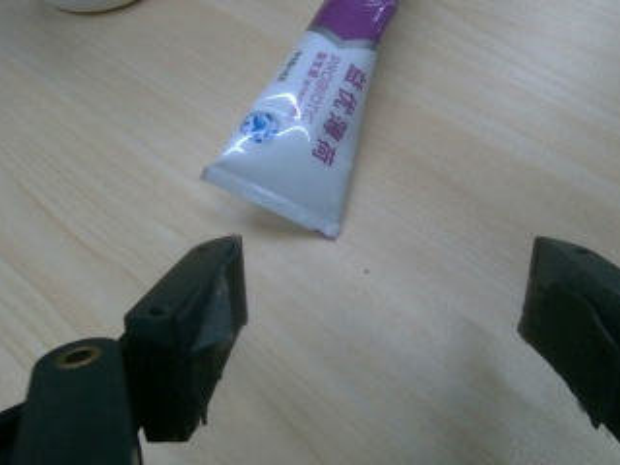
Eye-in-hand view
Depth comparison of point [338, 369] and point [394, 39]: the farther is point [394, 39].
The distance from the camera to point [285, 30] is 19.6 cm.
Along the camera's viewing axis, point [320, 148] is 13.7 cm out.
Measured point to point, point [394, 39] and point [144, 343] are 17.1 cm apart.
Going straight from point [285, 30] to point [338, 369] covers 15.3 cm.
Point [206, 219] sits 15.2 cm from the camera.
